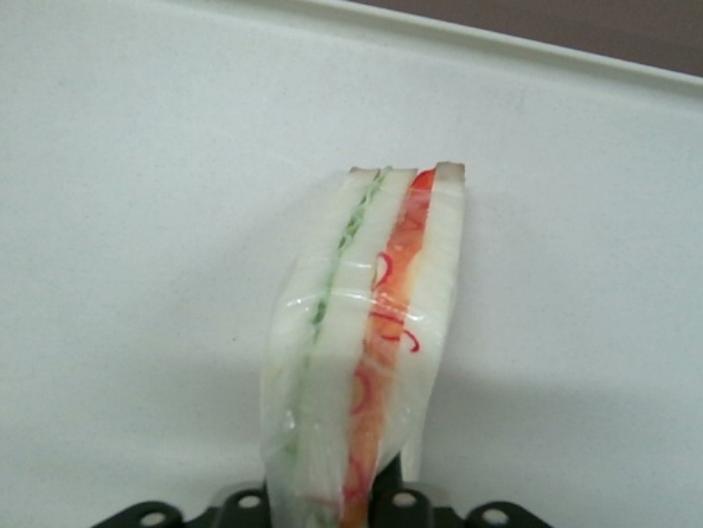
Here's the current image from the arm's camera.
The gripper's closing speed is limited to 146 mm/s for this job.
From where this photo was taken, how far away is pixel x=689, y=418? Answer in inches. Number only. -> 8.8
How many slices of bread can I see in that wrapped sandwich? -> Three slices
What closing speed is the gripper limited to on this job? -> The gripper's closing speed is limited to 146 mm/s.
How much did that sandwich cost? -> I can't tell the sandwich's price from this photo.
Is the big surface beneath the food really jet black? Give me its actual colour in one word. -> White
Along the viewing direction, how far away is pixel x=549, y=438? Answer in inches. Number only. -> 8.8
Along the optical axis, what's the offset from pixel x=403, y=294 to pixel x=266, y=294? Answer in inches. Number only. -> 3.1
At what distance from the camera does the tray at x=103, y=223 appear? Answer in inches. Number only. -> 8.7
